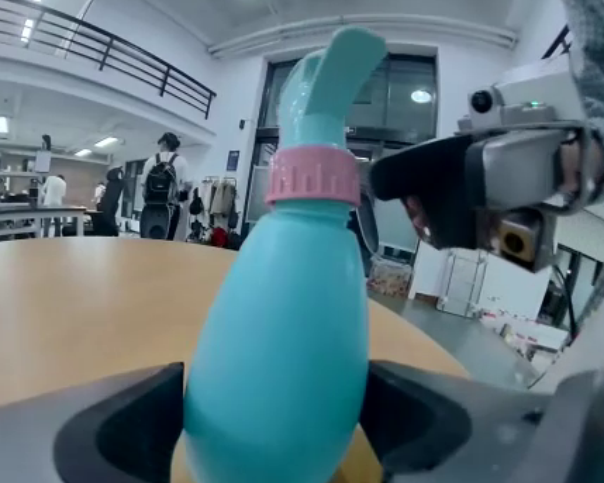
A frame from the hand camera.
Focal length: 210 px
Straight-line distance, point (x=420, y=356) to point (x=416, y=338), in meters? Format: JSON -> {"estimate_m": 0.050}
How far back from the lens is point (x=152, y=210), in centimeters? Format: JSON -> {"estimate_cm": 157.0}
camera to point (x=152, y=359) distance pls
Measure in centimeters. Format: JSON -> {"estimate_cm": 13.2}
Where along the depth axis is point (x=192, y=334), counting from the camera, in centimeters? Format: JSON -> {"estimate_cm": 18.6}
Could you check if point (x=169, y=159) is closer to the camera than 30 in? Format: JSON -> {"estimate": false}
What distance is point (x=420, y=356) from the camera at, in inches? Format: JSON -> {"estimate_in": 9.0}
